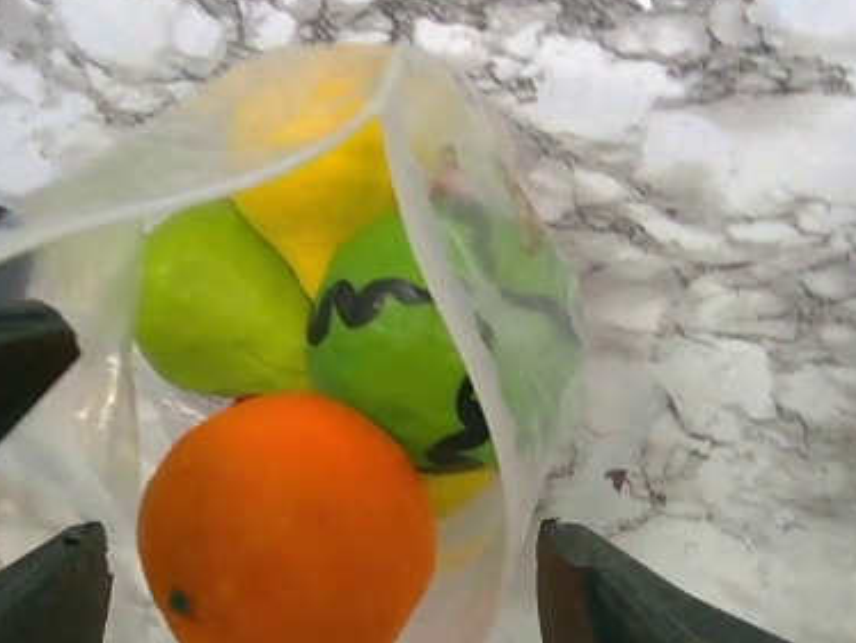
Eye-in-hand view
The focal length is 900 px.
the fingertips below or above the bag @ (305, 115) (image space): below
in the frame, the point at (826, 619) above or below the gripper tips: below
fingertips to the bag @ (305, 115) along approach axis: 5.8in
